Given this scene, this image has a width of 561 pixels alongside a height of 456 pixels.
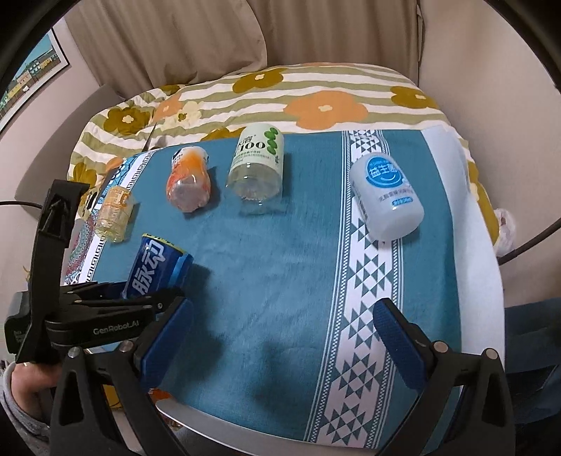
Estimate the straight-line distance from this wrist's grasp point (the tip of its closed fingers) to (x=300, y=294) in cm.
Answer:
7.8

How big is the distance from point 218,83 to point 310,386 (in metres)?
1.28

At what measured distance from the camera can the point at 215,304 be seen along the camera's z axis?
0.21 meters

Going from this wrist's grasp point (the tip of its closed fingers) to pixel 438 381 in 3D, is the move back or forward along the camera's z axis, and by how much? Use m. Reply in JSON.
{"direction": "back", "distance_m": 0.084}

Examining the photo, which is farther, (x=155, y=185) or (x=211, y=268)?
(x=155, y=185)

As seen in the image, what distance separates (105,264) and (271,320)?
305mm

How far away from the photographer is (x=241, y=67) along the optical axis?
1008mm

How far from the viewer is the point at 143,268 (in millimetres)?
167

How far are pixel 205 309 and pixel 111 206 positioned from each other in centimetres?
23.2

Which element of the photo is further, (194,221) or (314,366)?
(194,221)

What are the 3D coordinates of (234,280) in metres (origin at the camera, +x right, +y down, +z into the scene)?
(-0.051, 0.043, 0.223)

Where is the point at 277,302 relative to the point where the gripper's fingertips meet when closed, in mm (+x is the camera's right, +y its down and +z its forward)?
(-5, 25, 75)

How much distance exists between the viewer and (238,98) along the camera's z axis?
0.79m

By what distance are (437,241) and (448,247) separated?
16 millimetres

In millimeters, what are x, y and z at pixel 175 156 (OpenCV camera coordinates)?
(-154, -120, 267)

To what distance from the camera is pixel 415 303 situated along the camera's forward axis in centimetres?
17.4

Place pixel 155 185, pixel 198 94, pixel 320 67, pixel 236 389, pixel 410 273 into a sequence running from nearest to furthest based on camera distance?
pixel 236 389
pixel 410 273
pixel 155 185
pixel 320 67
pixel 198 94

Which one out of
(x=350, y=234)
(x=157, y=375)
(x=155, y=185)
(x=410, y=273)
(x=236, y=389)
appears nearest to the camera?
(x=157, y=375)

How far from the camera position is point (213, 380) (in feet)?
0.57

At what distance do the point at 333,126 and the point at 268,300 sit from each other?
58.8 centimetres

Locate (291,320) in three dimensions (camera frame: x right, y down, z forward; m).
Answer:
(0.010, 0.076, 0.193)

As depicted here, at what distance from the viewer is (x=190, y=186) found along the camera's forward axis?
23.8cm

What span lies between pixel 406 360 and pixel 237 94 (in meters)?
1.07

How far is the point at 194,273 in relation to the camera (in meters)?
0.24

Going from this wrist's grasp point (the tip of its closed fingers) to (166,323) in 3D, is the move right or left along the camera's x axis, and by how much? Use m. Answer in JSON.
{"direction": "left", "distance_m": 0.053}

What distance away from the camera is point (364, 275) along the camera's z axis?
0.20 m

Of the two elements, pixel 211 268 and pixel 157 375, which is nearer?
pixel 157 375
